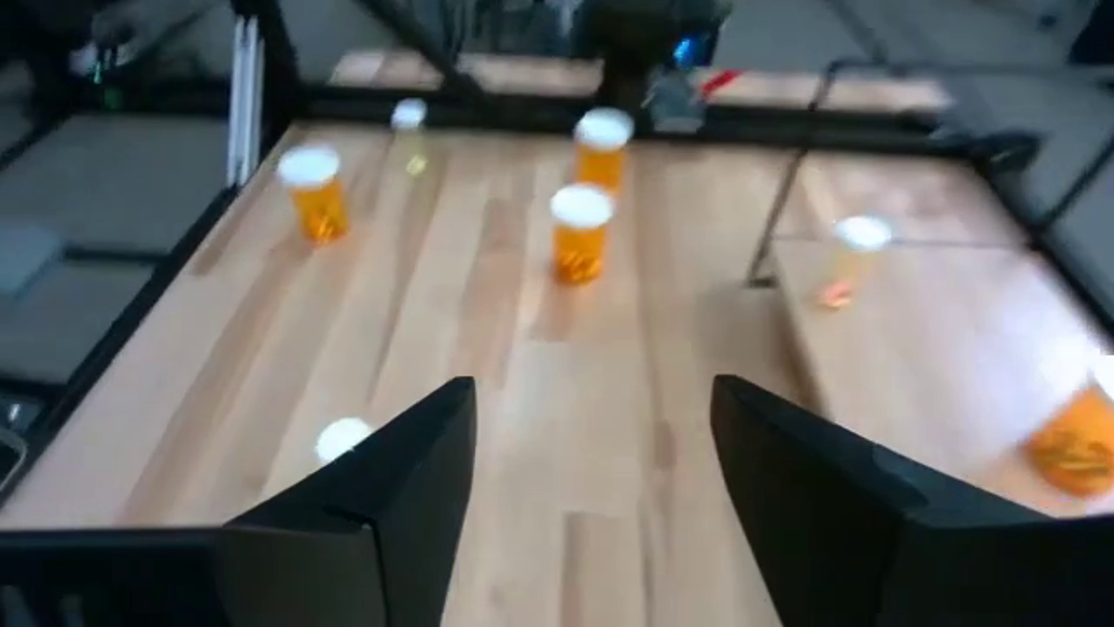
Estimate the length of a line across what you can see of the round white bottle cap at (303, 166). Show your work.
True size ~ 4.7 cm
Endpoints: (277, 166), (338, 166)
Size in pixels = 338 - 277 = 61 px
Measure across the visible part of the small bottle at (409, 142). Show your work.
True size ~ 6.9 cm
Endpoints: (409, 100), (409, 173)
Size in pixels = 173 - 100 = 73 px
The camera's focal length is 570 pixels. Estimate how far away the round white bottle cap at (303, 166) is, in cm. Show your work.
Depth = focal length * true size / size in pixels = 570 * 4.7 / 61 = 43.9 cm
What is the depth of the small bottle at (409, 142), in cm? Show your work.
Depth = focal length * true size / size in pixels = 570 * 6.9 / 73 = 53.9 cm
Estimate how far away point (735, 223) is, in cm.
51.3
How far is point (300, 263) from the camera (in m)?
0.461
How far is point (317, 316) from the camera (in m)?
0.422
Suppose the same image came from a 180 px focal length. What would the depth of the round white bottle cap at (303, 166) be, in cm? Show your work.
Depth = focal length * true size / size in pixels = 180 * 4.7 / 61 = 13.9 cm
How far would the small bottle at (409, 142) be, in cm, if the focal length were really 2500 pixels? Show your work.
Depth = focal length * true size / size in pixels = 2500 * 6.9 / 73 = 236.3 cm
